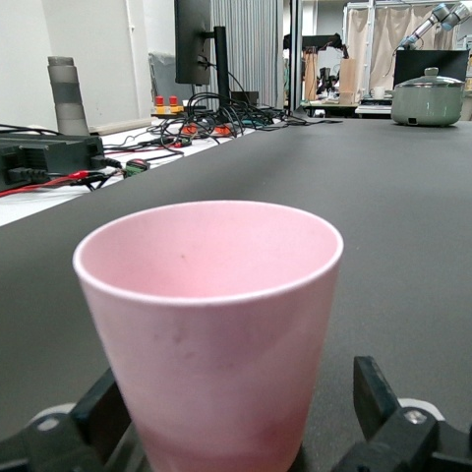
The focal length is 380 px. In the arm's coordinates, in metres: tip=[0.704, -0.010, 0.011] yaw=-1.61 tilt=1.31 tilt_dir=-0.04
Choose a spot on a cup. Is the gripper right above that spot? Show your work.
Cup: at (202, 349)
Going straight down, the gripper lands at: (247, 384)
Error right in the picture ≈ -0.003 m
Error up in the picture ≈ -0.064 m (measured parallel to the ground, though from here the point appears above the landing spot)
Picture right, in the arm's axes = (cos(yaw), sin(yaw)) = (cos(-1.61), sin(-1.61)) = (-0.039, -0.999)
Picture up, in the arm's axes = (-sin(yaw), cos(yaw)) = (0.999, -0.039)
Move = error right * picture right + error up * picture up = -0.003 * (-0.039, -0.999) + (-0.064) * (0.999, -0.039) = (-0.064, 0.005) m
Goal = tip + move = (0.704, -0.010) + (-0.064, 0.005) = (0.640, -0.005) m
Distance to move = sqrt((-0.064)^2 + 0.005^2) = 0.064 m
Lined up (within 0.02 m)? 0.064 >= 0.02, so no
